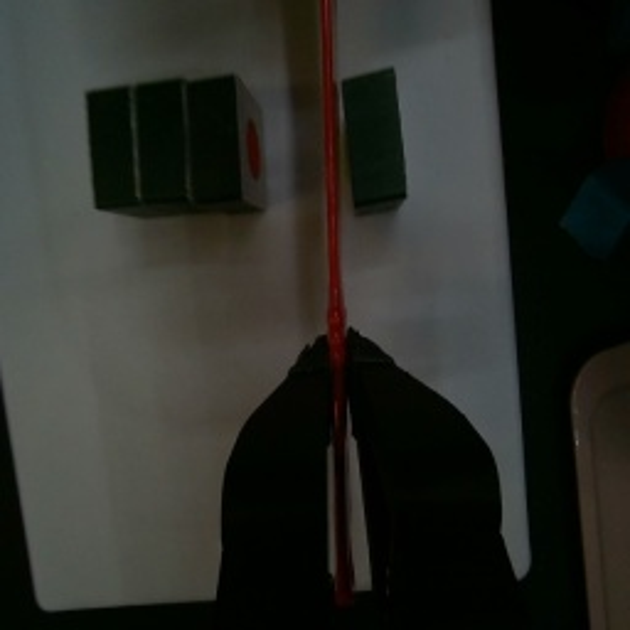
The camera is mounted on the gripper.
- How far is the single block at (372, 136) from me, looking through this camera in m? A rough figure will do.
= 0.15
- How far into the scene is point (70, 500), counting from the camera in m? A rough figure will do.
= 0.23
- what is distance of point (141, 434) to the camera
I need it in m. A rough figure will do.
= 0.22
